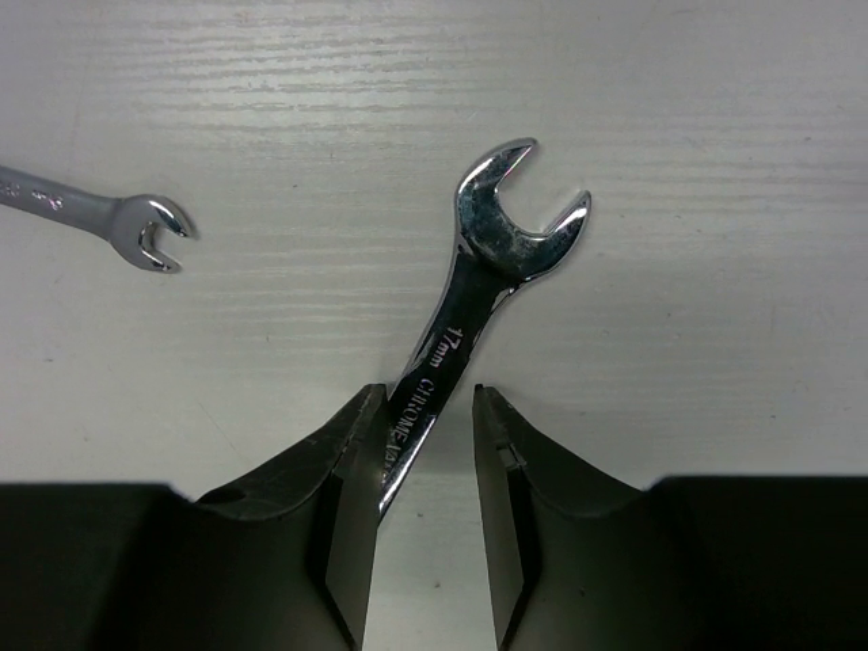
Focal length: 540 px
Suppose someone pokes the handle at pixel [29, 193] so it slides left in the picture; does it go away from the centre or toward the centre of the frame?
away from the centre
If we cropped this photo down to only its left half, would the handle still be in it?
yes
